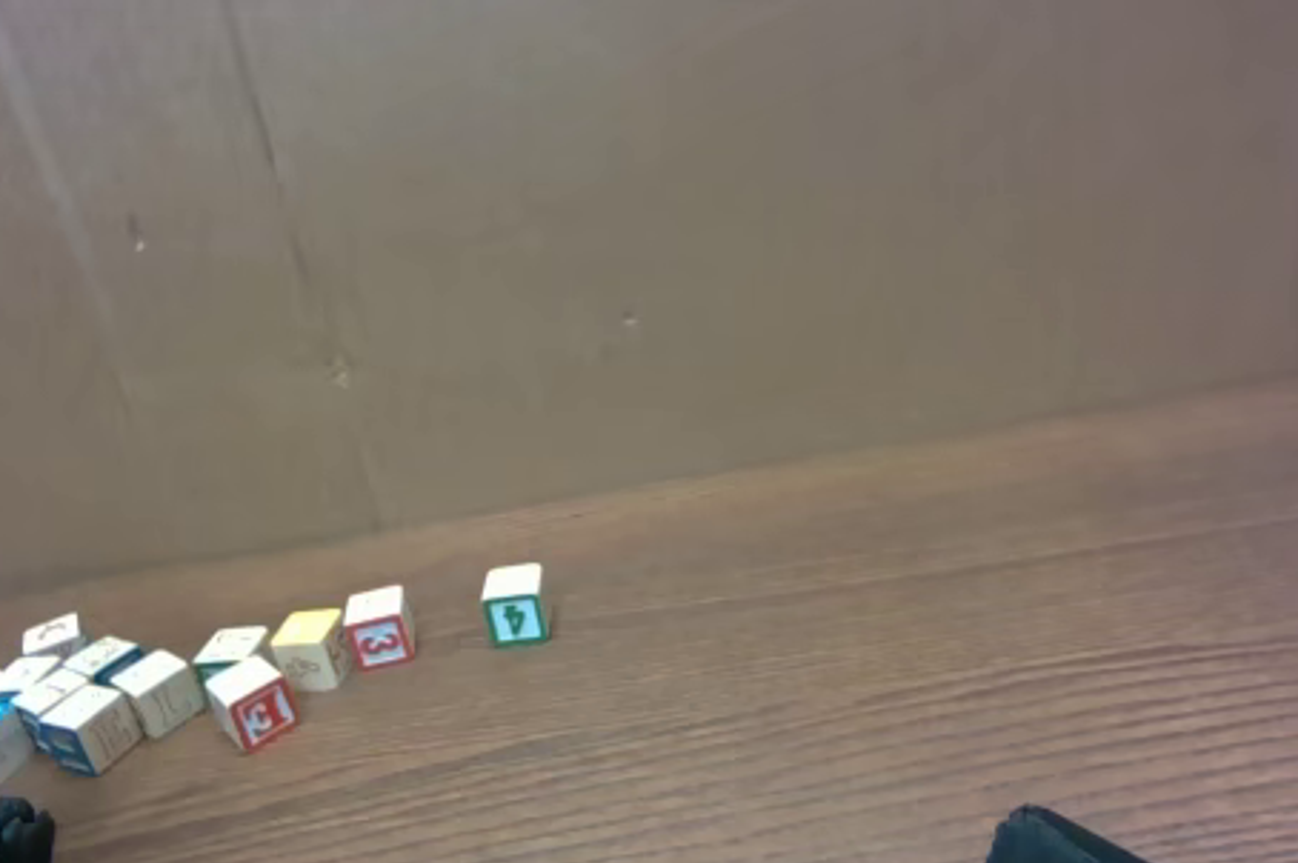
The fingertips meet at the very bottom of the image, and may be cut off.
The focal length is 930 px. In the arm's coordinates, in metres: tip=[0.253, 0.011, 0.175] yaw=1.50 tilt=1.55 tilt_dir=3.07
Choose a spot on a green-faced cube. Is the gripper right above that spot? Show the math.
Green-faced cube: pixel (516, 618)
Going straight down, the gripper lands: below the image
Offset right in the image: about -0.052 m
Offset up in the image: about 0.335 m
Image right, in the arm's axes = (cos(yaw), sin(yaw)) = (cos(1.50), sin(1.50)) = (0.071, 0.997)
Image up, in the arm's axes = (-sin(yaw), cos(yaw)) = (-0.997, 0.071)
Move = offset right * image right + offset up * image up = -0.052 * (0.071, 0.997) + 0.335 * (-0.997, 0.071) = (-0.338, -0.028) m
New position = tip + move = (0.253, 0.011) + (-0.338, -0.028) = (-0.085, -0.017) m
Length of the move = sqrt((-0.338)^2 + (-0.028)^2) = 0.339 m
Lined up (within 0.02 m)? 0.339 >= 0.02, so no
